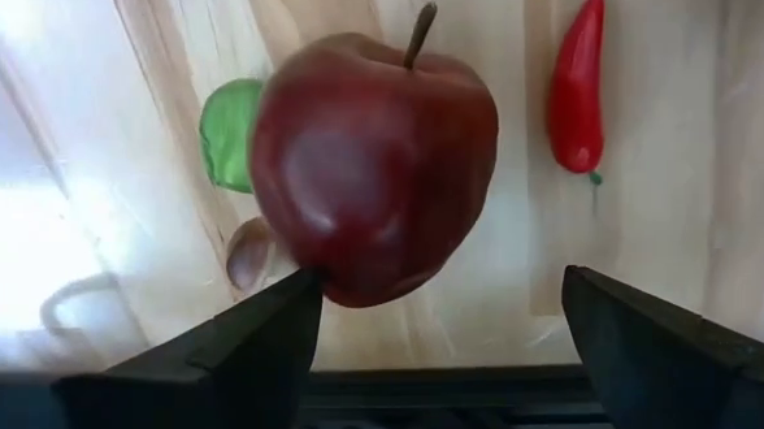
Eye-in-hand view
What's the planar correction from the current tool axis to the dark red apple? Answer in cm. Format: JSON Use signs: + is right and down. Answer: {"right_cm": -1.8, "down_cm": -3.3}
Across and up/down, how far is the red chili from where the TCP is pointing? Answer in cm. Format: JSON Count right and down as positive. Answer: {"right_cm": 4.1, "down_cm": -4.6}
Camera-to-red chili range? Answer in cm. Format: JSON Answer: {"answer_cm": 12.6}
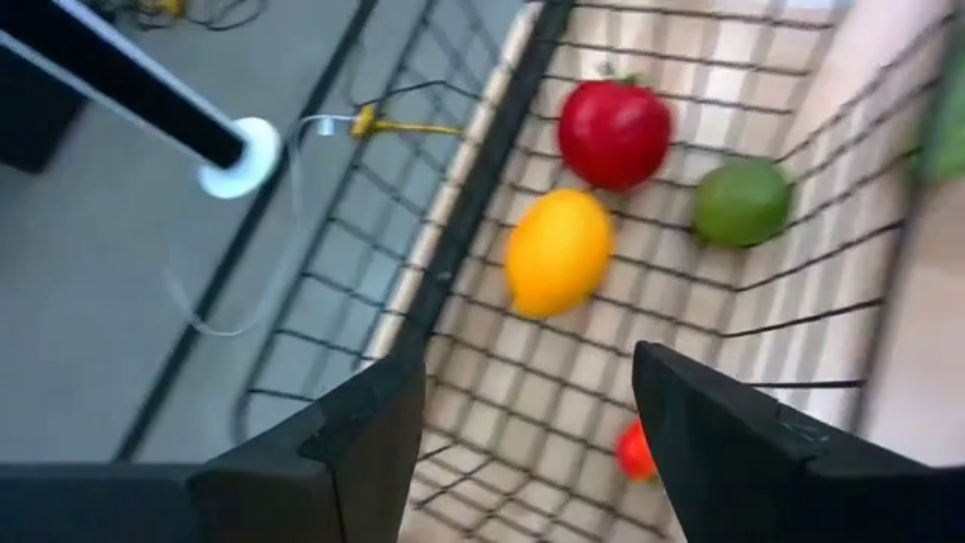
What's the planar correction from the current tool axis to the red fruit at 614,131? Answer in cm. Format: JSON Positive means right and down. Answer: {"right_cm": 5.8, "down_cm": -3.9}
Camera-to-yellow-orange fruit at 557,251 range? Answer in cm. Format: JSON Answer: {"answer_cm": 26.3}
